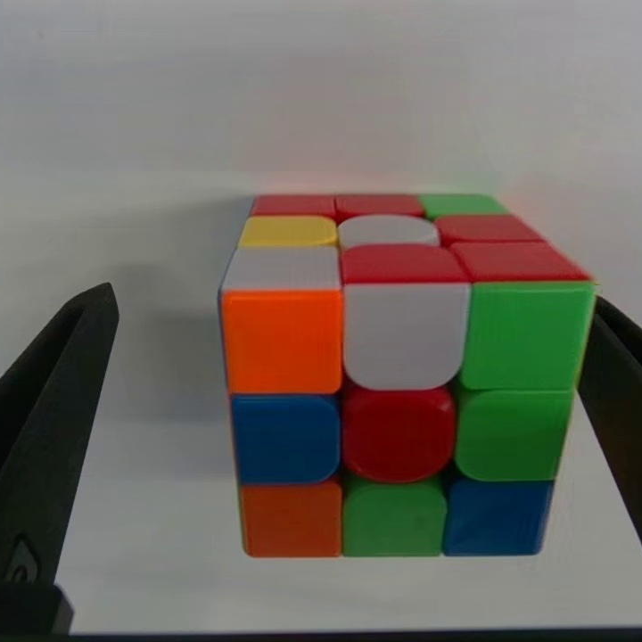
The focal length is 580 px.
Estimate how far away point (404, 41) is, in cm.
12.2
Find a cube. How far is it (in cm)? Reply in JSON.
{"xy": [406, 279], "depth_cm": 8.5}
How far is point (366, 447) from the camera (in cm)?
9.5
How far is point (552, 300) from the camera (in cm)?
8.3
